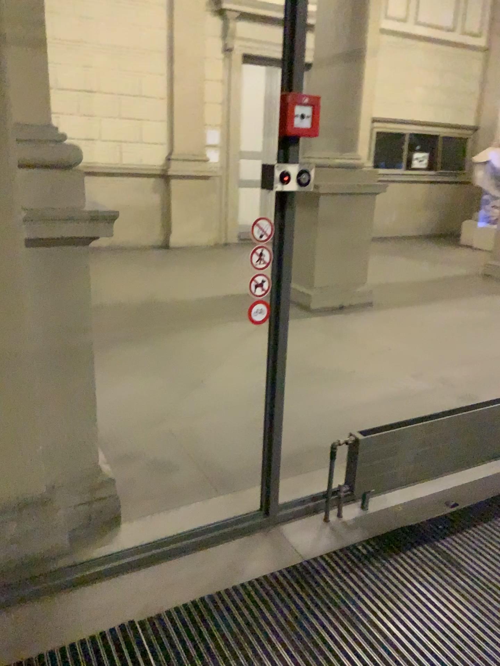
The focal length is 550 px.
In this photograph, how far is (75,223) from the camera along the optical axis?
198cm

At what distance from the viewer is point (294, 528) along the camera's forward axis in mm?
2369

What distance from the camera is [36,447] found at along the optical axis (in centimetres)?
212

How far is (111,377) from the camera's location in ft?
12.8

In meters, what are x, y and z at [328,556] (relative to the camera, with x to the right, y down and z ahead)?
(0.32, 0.92, 2.20)

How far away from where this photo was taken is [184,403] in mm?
3564

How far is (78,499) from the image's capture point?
7.37 feet

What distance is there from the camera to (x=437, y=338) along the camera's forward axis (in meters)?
5.00

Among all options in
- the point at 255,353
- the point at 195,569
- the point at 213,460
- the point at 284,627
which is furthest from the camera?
the point at 255,353

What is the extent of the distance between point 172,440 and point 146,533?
2.80 feet

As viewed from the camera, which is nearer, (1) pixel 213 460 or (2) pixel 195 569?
(2) pixel 195 569

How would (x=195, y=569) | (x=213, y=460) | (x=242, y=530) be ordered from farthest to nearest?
(x=213, y=460)
(x=242, y=530)
(x=195, y=569)

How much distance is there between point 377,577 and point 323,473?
0.75 meters

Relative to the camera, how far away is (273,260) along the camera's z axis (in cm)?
208

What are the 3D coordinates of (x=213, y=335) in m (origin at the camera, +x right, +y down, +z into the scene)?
(-0.31, 0.09, 4.87)

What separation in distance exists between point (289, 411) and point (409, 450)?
1020 mm

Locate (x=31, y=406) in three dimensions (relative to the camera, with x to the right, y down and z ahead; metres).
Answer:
(-0.82, 0.30, 2.07)

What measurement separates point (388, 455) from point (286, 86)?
1608 millimetres

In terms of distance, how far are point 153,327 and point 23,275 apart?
10.1ft

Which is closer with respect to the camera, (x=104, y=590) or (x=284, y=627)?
(x=284, y=627)

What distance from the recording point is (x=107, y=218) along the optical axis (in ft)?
6.64

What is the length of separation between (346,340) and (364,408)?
143 cm

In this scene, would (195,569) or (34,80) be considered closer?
(34,80)
